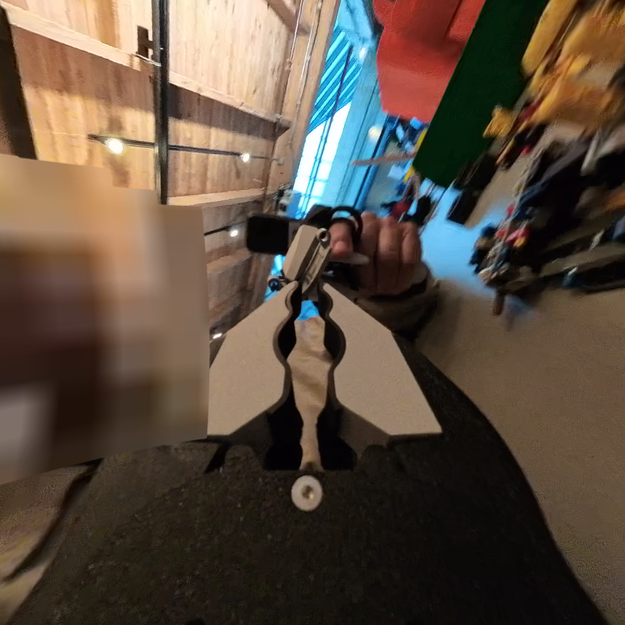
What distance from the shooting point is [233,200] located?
4.120m

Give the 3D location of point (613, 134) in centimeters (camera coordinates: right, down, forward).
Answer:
(8.5, -5.0, 7.4)

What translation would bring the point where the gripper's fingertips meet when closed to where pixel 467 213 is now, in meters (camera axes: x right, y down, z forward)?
(0.213, -0.121, 0.208)

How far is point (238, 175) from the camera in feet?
14.624

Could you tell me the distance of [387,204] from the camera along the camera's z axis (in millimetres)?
3807

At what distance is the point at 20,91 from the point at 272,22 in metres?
3.932

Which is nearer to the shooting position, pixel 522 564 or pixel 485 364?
pixel 522 564

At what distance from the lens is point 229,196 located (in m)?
4.193

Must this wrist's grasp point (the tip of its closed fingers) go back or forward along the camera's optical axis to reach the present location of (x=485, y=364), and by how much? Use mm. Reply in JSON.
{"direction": "forward", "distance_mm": 19}

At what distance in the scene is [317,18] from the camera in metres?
3.952

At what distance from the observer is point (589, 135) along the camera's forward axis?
102 millimetres

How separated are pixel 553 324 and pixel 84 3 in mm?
3382

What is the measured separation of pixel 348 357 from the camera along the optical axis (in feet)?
0.281

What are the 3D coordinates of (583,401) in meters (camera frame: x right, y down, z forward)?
(0.104, 0.034, 0.101)

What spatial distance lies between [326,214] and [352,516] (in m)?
0.213

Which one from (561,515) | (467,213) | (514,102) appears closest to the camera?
(561,515)

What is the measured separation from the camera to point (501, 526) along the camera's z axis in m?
0.049

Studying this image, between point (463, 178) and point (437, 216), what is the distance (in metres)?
0.242

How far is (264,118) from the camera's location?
3.995 metres

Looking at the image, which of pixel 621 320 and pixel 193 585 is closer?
pixel 193 585

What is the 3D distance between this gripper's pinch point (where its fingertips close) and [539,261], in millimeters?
134

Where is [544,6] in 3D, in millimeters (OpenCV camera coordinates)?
(296, -392, 335)

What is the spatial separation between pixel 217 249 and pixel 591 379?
17.168 feet

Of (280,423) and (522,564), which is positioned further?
(280,423)

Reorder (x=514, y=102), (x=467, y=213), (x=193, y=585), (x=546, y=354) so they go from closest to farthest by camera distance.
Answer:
(x=193, y=585), (x=546, y=354), (x=467, y=213), (x=514, y=102)

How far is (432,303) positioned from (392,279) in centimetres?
12.5

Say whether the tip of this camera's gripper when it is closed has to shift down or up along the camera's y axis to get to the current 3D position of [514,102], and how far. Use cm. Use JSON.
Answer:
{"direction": "up", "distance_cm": 29.6}
